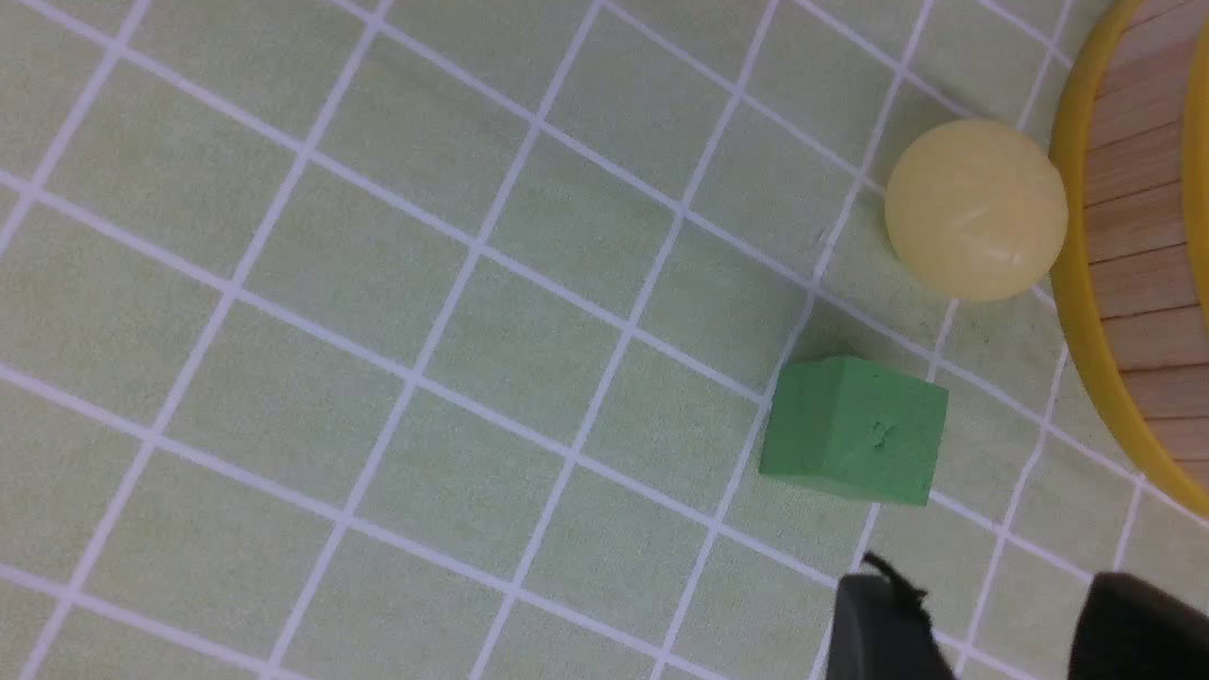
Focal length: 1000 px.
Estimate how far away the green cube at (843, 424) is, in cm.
27.7
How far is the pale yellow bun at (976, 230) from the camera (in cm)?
29.5
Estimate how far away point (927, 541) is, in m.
0.316
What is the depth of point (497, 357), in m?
0.267
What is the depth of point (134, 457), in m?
0.233
